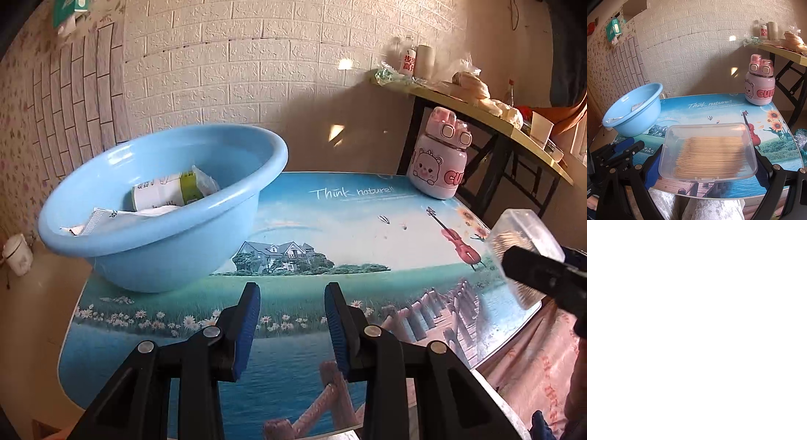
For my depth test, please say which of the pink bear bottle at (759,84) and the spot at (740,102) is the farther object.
The spot at (740,102).
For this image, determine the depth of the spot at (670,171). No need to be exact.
84 mm.
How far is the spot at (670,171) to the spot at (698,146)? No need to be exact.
39 mm.
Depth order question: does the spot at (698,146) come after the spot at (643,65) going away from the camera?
Nope.
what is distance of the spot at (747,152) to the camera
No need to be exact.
85 mm.
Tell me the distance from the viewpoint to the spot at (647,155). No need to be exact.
224 mm.
